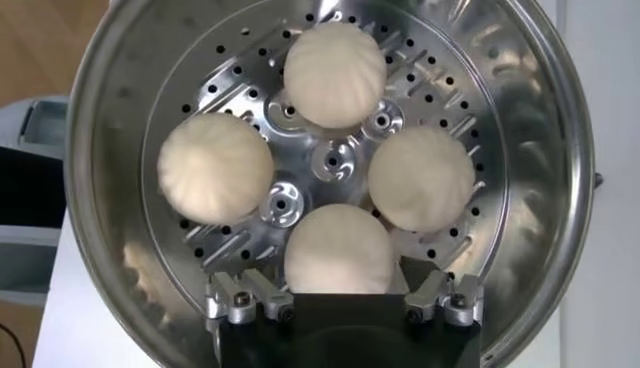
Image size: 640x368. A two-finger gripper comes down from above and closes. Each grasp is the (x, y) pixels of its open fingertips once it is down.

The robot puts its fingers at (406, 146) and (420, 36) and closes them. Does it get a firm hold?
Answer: No

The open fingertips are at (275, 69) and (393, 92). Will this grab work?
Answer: Yes

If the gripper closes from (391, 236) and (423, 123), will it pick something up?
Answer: Yes

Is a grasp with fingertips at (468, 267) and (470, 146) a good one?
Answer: No

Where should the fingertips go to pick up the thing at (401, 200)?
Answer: [[389, 124], [441, 239]]

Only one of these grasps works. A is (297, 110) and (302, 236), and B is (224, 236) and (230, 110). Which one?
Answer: B

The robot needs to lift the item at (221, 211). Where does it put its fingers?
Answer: [[216, 236], [221, 109]]

